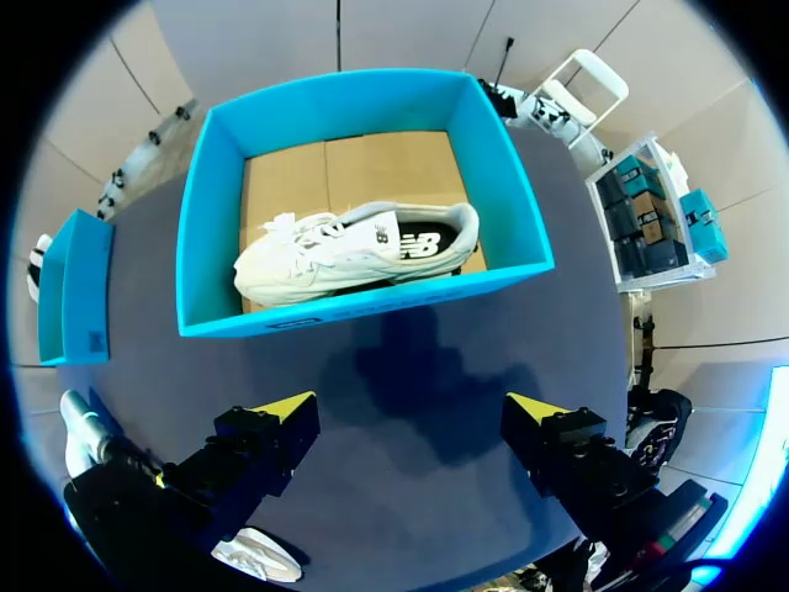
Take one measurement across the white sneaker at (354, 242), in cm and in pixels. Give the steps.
Real size ≈ 7.5 cm
Edges: (348, 211), (362, 284)
Size in the image = √((362 − 348)² + (284 − 211)²) = 74 px
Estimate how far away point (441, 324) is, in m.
0.351
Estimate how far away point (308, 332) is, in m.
0.322
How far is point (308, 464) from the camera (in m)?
0.297
